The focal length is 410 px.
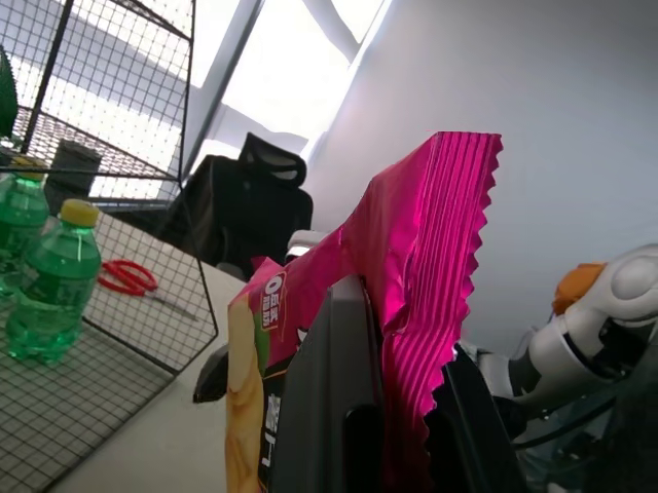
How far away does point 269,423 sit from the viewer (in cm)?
13.2

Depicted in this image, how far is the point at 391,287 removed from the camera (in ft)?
0.26

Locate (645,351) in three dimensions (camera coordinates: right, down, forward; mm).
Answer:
(238, 79, 298)

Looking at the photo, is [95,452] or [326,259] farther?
[95,452]

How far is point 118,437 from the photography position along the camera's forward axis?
0.35 meters

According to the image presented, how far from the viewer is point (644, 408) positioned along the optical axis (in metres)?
0.27

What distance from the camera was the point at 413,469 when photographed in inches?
2.53

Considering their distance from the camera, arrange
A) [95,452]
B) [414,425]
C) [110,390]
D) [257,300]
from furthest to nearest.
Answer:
[110,390] → [95,452] → [257,300] → [414,425]

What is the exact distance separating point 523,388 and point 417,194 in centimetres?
35.7

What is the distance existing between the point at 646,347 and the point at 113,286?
60.2 centimetres

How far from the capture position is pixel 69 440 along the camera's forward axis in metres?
0.33

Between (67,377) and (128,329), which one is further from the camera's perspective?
(128,329)

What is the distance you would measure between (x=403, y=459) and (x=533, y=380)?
0.35m

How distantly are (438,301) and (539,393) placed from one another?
351 mm

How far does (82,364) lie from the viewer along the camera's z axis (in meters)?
0.41

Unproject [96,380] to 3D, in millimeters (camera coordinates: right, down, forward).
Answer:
(-230, 134, 397)

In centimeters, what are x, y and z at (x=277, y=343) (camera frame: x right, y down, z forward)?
(-1.8, 3.4, 14.2)

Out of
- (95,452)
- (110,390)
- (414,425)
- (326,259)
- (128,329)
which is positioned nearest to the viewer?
(414,425)

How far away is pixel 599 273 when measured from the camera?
13.25 inches

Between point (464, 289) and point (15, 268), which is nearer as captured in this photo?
point (464, 289)

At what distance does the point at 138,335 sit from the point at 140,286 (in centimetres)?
12.3

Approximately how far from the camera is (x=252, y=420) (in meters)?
0.14
